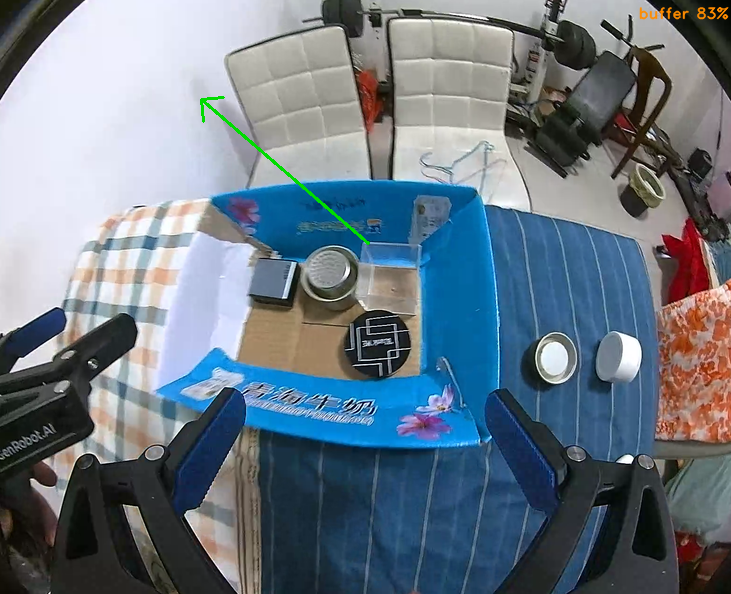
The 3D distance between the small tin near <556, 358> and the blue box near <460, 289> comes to 15.4 centimeters.
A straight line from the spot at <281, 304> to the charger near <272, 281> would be 3.2 centimeters long.
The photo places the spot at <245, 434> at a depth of 31.1 centimeters.
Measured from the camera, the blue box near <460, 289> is 27.4 centimeters away.
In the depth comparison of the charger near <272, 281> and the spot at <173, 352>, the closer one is the spot at <173, 352>.
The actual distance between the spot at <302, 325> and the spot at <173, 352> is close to 16.1 centimeters.
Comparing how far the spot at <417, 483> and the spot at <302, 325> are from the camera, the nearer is the spot at <417, 483>.
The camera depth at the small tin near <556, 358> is 28.3 centimeters.
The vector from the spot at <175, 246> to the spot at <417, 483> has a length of 52.0 centimeters.
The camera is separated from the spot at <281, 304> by 35.4 centimeters.
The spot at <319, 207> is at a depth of 31.2 centimeters.
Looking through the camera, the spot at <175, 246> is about 42.7 centimeters away.
